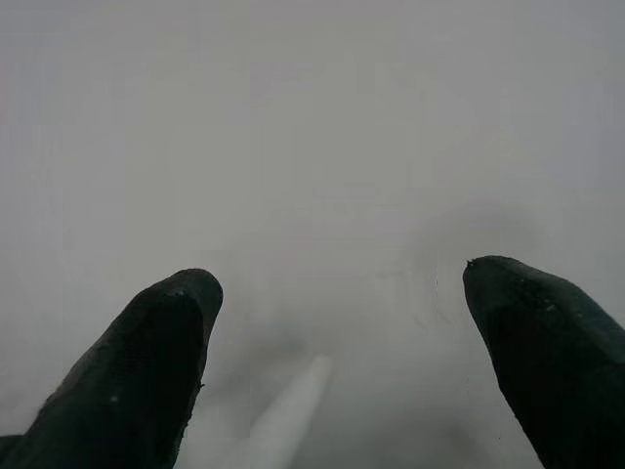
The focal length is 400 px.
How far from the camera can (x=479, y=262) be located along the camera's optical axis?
0.093m

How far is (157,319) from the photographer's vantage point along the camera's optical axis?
0.243 feet

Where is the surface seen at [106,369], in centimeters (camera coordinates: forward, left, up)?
(6.2, 3.2, -2.1)

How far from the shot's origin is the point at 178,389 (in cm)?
7.3

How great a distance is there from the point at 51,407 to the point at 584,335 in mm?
82

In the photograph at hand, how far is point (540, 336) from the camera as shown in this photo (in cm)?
7.1

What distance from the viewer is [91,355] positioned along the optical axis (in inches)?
2.52

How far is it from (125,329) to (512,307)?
7.2 centimetres

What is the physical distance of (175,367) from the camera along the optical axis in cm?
7.4

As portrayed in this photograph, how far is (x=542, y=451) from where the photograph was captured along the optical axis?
6.7 cm

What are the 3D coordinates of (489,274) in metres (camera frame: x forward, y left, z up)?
(0.086, -0.039, -0.009)

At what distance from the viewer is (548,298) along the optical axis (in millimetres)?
71

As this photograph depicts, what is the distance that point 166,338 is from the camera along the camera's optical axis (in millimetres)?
73

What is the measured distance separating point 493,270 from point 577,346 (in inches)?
0.98

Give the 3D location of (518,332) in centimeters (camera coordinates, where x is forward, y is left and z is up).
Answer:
(7.7, -4.0, -1.9)

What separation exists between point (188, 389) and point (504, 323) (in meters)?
0.064
